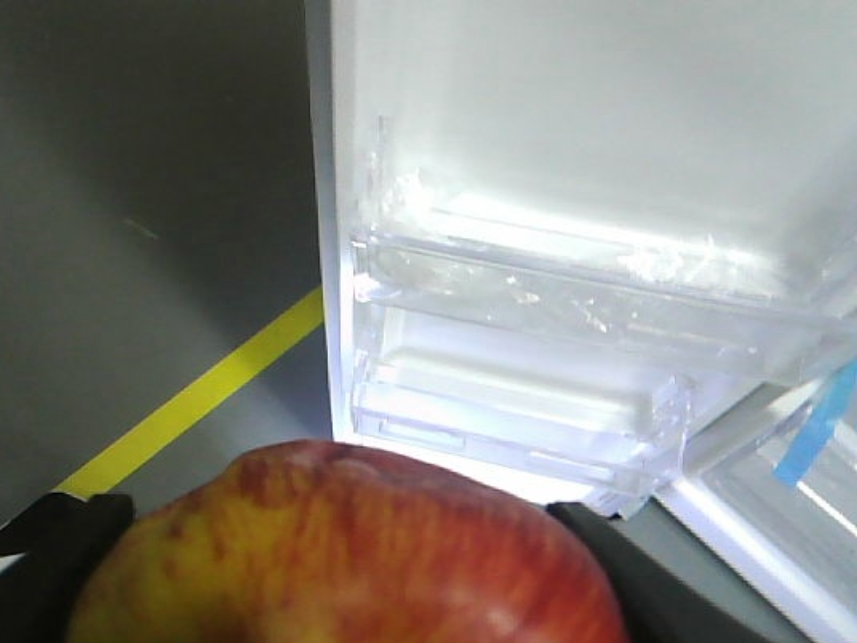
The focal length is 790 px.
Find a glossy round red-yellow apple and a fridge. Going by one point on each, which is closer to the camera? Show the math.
Glossy round red-yellow apple: pixel (347, 607), depth: about 8.1 cm
Fridge: pixel (589, 203), depth: about 46.8 cm
Depths: 8.1 < 46.8
Closer to the camera: glossy round red-yellow apple
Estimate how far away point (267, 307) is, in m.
1.246
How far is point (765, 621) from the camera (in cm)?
102.7
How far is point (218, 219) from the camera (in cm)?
131.9
